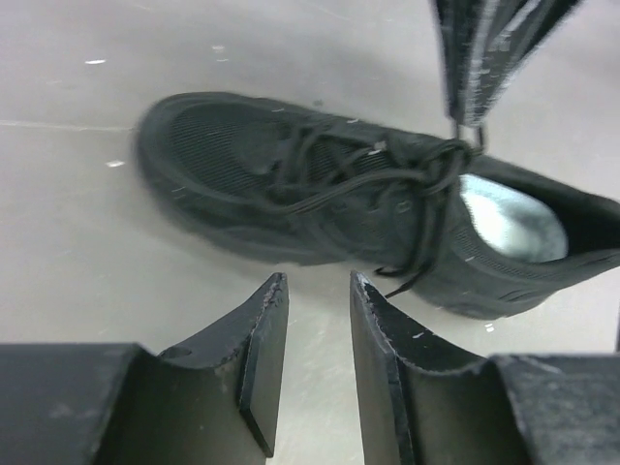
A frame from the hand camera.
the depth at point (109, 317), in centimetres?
23.1
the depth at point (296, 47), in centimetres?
29.3
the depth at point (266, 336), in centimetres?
8.6
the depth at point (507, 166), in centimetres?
20.5
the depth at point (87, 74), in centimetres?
25.7
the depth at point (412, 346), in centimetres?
7.8
